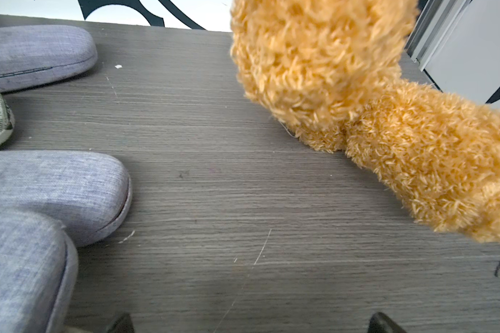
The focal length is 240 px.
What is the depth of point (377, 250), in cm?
17.4
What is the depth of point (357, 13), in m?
0.070
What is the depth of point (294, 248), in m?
0.170
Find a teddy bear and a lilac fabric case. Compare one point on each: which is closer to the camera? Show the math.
Teddy bear: pixel (482, 170), depth ≈ 12.0 cm
Lilac fabric case: pixel (12, 59), depth ≈ 21.8 cm
Comparison: 12.0 < 21.8
Answer: teddy bear
